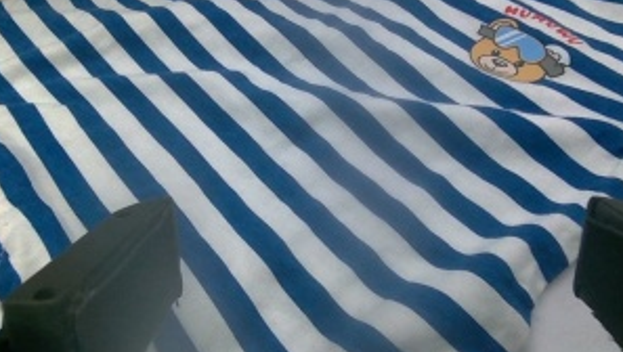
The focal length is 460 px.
From the lens, the romper seen at [313, 177] is about 15.9 cm away.
In this image, the depth of the spot at pixel [309, 267] is roughly 13.8 cm.
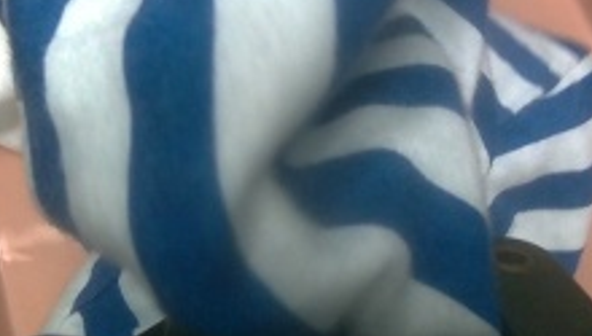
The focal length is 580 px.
From the lens, the spot at pixel [526, 216] is about 13.0 cm away.
In this image, the depth of the spot at pixel [297, 213] is roughly 6.4 cm.
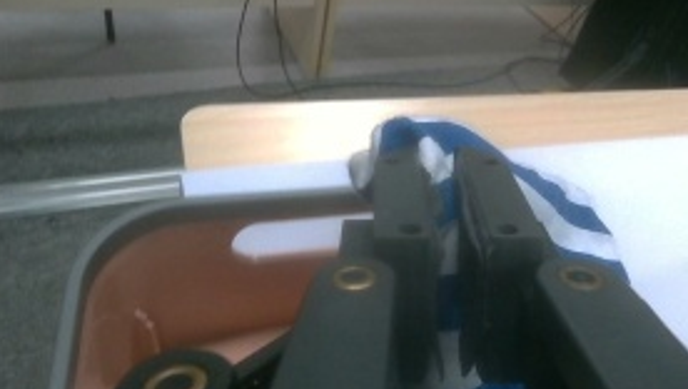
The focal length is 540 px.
From the lens, the spot at pixel [11, 198] is about 110.8 cm away.
In this image, the depth of the blue-and-white striped cloth seen at [552, 203] is roughly 13.2 cm.
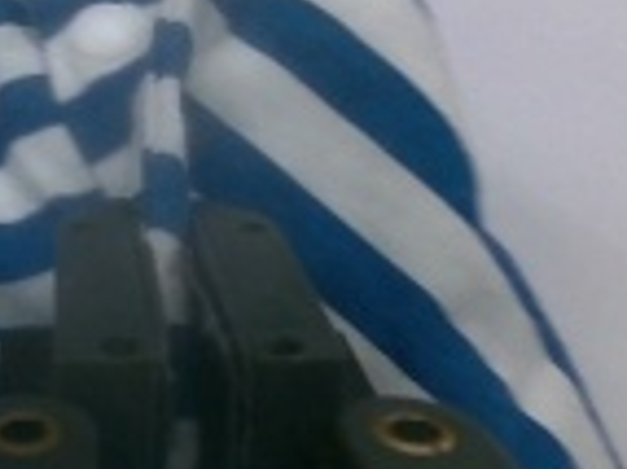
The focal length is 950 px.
From the lens, the spot at pixel [225, 414] is about 8.1 cm away.
In this image, the depth of the spot at pixel [532, 247] is roughly 19.4 cm.
